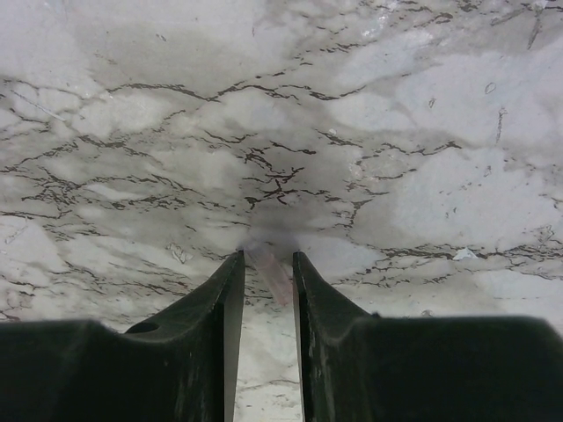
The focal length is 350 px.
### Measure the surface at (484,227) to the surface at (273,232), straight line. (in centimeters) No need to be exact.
9 cm

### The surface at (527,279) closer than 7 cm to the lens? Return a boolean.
false

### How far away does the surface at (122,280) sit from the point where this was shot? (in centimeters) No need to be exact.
16 cm

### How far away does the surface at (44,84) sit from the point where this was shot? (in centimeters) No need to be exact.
11 cm

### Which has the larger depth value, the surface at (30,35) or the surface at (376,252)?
the surface at (376,252)

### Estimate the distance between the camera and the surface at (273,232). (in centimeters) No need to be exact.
14 cm

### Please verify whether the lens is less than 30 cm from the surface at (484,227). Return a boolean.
true

